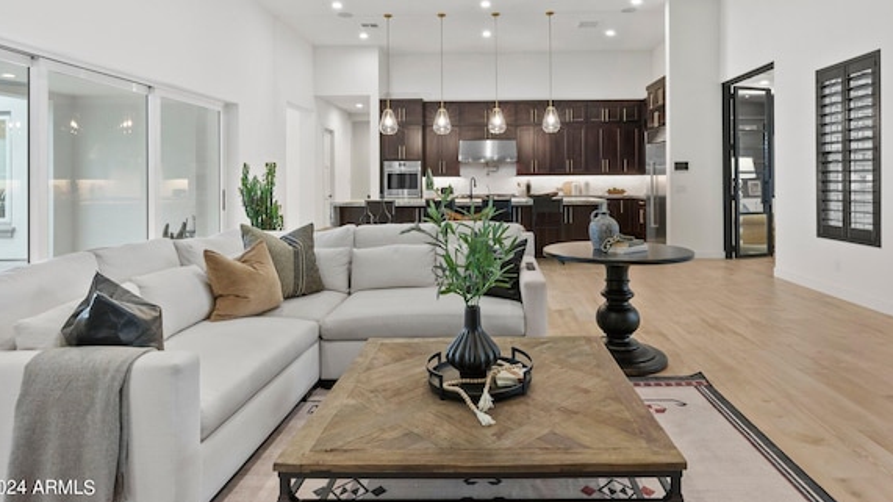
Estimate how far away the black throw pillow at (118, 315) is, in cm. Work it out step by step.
Opposite edges: (61, 330), (163, 330)
True size ≈ 34.1 cm
Size in the image = 163 - 61 = 102 px
Focal length ≈ 540 px
Depth = focal length * true size / size in the image = 540 * 34.1 / 102 = 180.5 cm
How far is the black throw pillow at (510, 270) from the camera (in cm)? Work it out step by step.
Opposite edges: (522, 238), (511, 300)
True size ≈ 38.2 cm
Size in the image = sqrt((522 - 511)^2 + (300 - 238)^2) = 63 px
Depth = focal length * true size / size in the image = 540 * 38.2 / 63 = 327.4 cm
